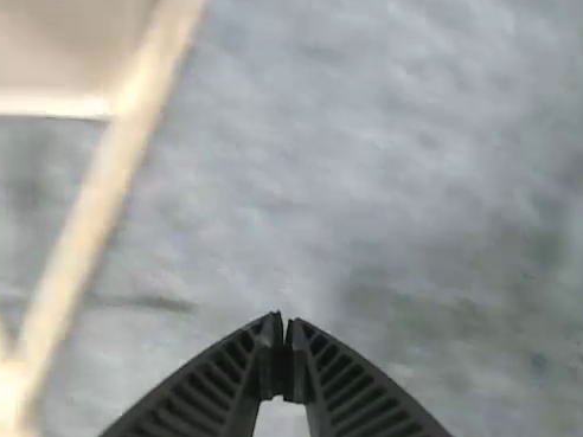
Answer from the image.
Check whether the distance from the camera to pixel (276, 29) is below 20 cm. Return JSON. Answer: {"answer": true}
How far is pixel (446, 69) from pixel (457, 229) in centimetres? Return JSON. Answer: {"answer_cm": 4.8}
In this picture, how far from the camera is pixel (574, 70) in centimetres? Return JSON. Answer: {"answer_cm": 15.3}
